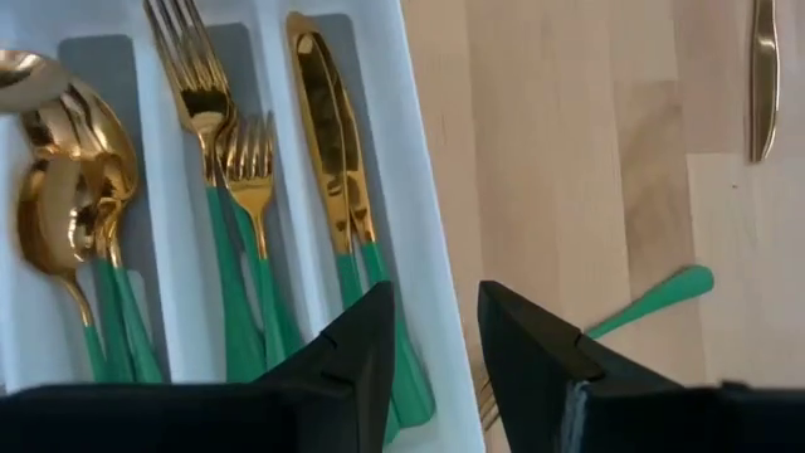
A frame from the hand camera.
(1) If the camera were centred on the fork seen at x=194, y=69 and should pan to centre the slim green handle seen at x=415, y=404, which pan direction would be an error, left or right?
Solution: Left
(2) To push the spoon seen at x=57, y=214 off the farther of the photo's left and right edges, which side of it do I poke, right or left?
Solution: Left
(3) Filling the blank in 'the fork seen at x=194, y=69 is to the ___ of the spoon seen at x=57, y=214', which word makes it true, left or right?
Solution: Right
